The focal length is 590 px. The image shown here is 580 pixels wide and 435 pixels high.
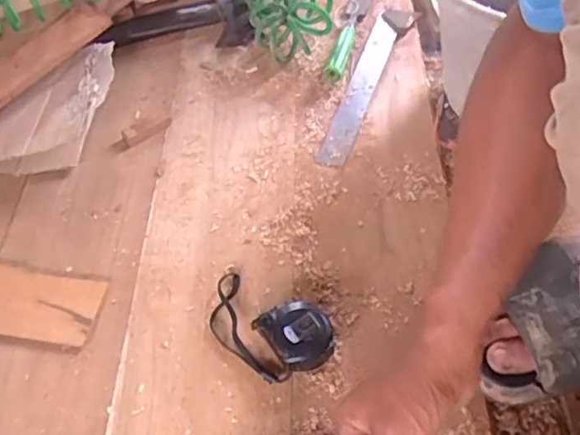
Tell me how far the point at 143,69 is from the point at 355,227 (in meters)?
0.405

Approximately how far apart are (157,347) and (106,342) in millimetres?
52

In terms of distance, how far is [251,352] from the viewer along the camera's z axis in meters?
0.570

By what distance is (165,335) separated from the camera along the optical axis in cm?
58.9

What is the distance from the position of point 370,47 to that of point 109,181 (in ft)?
1.328

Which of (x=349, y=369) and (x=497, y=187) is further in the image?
(x=349, y=369)

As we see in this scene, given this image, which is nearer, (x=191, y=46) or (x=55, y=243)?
(x=55, y=243)

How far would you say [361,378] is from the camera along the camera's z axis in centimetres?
46.0

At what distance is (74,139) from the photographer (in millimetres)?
692

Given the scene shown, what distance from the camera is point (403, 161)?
0.703 meters

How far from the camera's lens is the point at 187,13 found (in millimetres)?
882

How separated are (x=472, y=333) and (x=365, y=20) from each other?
22.63 inches

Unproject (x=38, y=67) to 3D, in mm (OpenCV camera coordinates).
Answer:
(-329, -196, 755)

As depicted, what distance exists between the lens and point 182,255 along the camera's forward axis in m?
0.647

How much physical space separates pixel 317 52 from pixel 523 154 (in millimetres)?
494

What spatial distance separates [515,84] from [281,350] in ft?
0.980

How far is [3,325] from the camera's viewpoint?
0.598m

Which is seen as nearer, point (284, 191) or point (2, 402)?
point (2, 402)

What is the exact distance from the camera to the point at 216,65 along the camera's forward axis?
0.834 meters

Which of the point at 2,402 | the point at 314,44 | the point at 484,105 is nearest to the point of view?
the point at 484,105

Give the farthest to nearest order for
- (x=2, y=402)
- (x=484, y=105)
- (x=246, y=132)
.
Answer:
(x=246, y=132)
(x=2, y=402)
(x=484, y=105)

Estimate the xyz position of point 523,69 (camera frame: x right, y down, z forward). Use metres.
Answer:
(0.148, -0.094, 0.381)

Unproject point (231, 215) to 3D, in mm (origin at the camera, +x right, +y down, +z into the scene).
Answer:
(-67, -2, 677)
